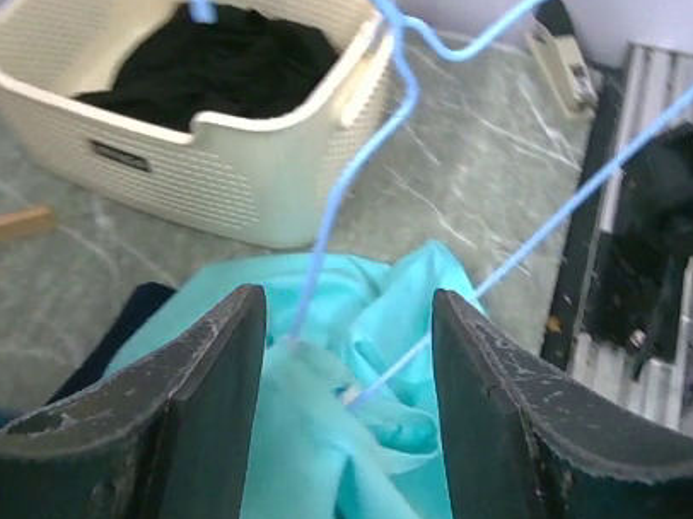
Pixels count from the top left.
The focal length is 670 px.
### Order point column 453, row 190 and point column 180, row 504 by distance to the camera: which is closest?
point column 180, row 504

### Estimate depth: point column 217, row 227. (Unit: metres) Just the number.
0.622

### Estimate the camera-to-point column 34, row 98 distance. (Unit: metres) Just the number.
0.531

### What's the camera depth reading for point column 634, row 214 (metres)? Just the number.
0.530

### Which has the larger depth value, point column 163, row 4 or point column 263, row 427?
point column 163, row 4

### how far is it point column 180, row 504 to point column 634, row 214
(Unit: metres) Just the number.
0.517

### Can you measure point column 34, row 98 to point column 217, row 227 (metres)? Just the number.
0.189

